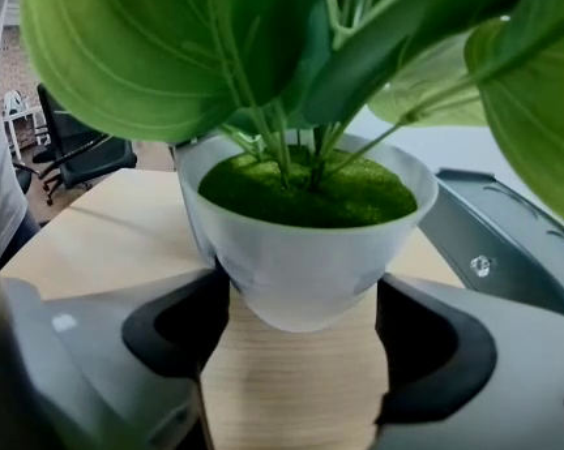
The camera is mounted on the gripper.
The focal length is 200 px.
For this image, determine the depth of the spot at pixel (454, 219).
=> roughly 15.3 centimetres
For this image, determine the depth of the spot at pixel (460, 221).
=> roughly 14.7 centimetres
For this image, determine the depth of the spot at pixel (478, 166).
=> roughly 47.9 centimetres
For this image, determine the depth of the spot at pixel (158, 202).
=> roughly 22.1 centimetres
